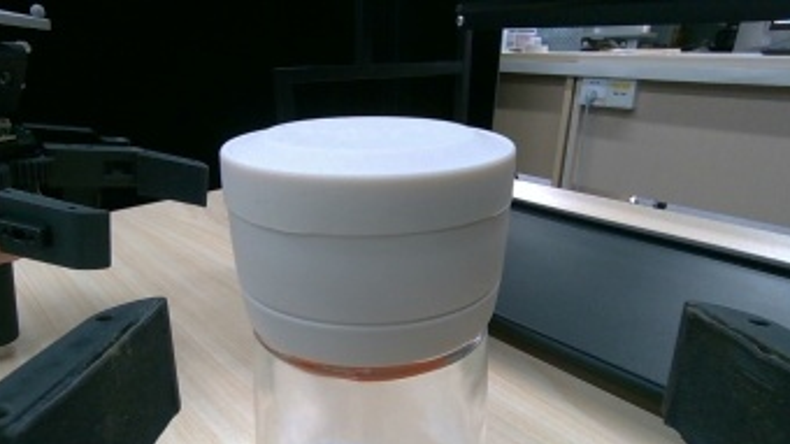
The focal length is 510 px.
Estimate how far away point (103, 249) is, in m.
0.21
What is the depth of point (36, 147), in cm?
27.4
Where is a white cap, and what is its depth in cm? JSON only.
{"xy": [370, 196], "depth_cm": 7.4}
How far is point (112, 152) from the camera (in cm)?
29.2
